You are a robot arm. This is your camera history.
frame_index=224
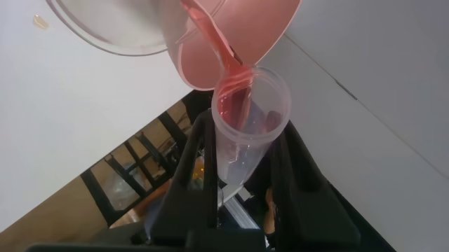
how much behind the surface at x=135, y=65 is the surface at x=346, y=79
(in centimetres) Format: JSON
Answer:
{"value_cm": 11.1}
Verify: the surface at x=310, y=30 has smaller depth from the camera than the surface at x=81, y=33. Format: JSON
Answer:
{"value": false}
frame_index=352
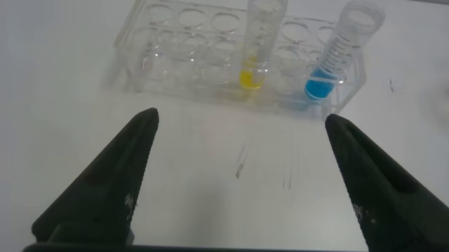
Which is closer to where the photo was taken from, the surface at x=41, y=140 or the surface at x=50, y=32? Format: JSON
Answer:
{"value": "surface at x=41, y=140"}
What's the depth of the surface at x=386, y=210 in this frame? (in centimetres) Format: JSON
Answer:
{"value_cm": 7.5}
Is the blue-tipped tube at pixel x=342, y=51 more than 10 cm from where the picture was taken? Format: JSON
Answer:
{"value": true}
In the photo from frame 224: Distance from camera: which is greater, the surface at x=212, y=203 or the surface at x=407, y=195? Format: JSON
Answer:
{"value": "surface at x=407, y=195"}
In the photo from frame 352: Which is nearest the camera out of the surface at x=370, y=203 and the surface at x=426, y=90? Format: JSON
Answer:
{"value": "surface at x=370, y=203"}
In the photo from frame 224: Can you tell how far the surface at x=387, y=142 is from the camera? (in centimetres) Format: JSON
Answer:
{"value_cm": 37.0}
